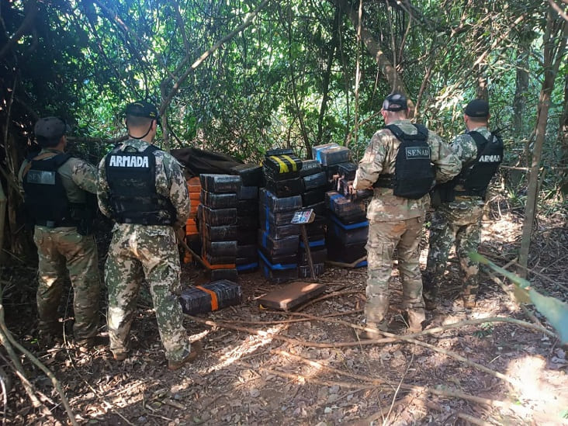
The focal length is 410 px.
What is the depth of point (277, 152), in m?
5.36
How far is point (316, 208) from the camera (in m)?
5.46
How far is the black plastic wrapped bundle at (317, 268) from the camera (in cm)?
539.1
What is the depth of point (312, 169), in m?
5.44
